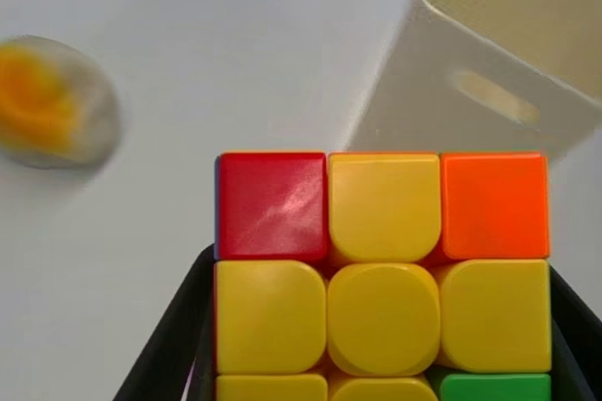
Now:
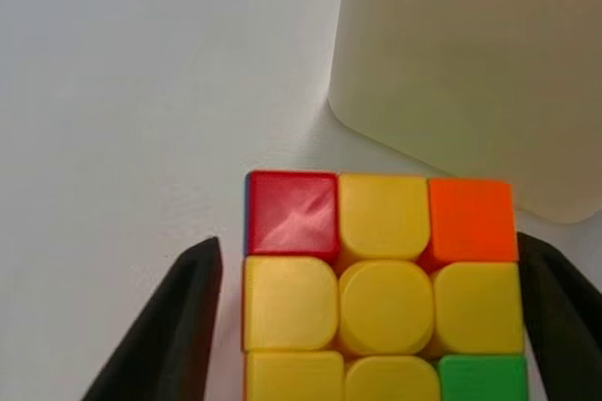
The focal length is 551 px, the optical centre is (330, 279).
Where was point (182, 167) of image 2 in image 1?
hidden
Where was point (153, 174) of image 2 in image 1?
hidden
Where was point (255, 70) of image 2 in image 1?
[310, 135]
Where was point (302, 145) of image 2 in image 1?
hidden
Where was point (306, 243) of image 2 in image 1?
moved
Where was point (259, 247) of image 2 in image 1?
moved
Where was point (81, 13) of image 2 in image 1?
[216, 96]
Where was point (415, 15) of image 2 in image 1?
[405, 118]
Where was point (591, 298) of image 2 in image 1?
on the gripper
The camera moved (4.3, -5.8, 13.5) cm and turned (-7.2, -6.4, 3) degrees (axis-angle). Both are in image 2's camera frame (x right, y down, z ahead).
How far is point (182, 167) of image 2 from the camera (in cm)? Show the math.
Match in image 1: hidden, so can't triangulate
Depth by eye ≈ 16.8 cm
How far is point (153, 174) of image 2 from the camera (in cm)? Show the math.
Match in image 1: hidden, so can't triangulate
Depth by eye ≈ 16.7 cm
